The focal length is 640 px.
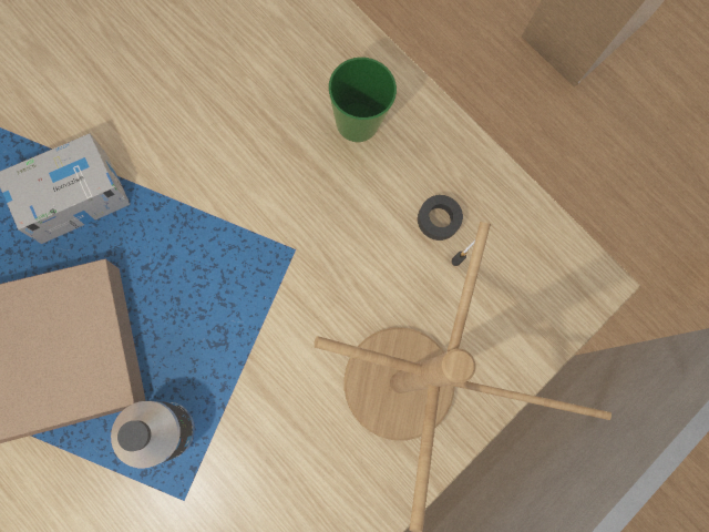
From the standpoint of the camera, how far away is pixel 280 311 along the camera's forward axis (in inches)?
32.61

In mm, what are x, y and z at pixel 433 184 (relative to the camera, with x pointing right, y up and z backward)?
(108, 111, -879)

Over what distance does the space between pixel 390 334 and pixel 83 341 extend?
14.44 inches

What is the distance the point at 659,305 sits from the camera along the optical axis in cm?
165.8

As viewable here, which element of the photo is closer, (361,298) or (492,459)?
(361,298)

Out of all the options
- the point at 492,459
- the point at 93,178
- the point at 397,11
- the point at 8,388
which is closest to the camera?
the point at 8,388

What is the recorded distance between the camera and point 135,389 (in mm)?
760

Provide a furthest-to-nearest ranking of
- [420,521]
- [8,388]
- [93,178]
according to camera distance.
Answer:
1. [93,178]
2. [8,388]
3. [420,521]

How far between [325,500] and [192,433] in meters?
0.18

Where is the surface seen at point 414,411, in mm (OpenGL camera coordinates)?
(75, -180, -798)

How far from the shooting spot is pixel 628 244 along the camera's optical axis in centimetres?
168.9

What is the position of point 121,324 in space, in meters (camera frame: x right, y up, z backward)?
(-0.278, -0.069, -0.769)

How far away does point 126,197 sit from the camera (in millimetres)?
841

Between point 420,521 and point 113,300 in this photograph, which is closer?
point 420,521

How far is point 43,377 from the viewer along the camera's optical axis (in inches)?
29.03

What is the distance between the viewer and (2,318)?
0.75 m

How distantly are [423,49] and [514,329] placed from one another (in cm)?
115.3

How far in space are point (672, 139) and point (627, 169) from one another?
163 millimetres

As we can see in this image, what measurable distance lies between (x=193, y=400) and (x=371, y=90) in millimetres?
462

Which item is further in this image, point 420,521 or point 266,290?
point 266,290

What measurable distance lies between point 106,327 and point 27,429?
14.0 centimetres

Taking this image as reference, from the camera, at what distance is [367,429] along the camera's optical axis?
79.5cm

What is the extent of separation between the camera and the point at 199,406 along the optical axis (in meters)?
0.80
